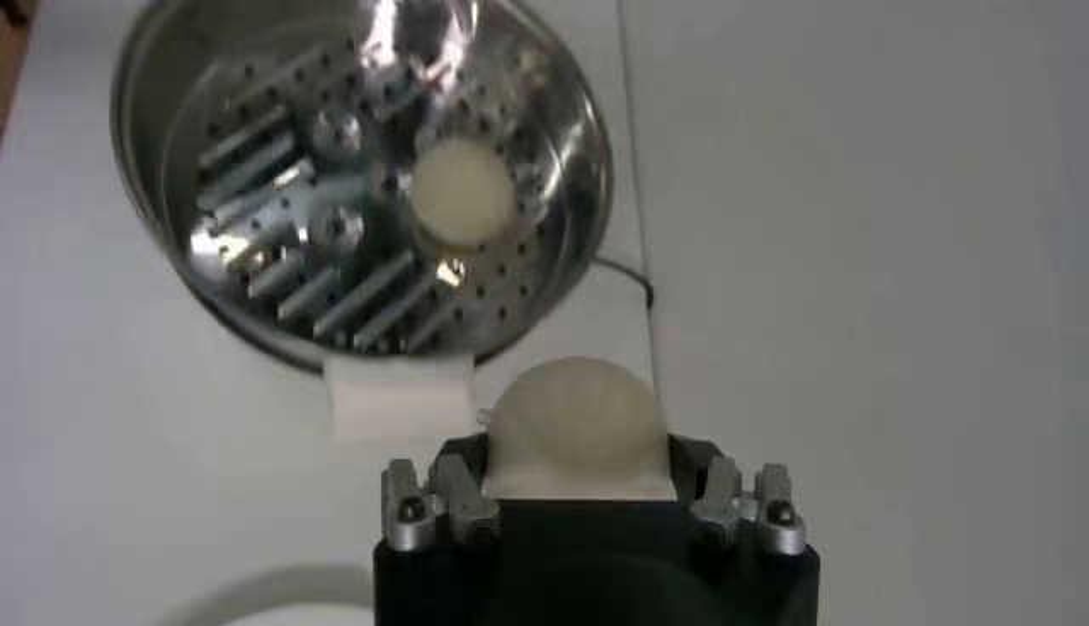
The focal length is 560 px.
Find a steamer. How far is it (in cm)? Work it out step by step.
Pixel: (152, 191)
Edge pixels: (126, 187), (611, 187)
Size in pixels = 611 - 126 = 485 px
Actual size ≈ 29.3 cm
Distance from the camera = focal length × actual size / size in pixels = 560 × 29.3 / 485 = 33.8 cm
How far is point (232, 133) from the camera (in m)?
0.378
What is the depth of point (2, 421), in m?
0.414
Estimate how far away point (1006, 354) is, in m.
0.801
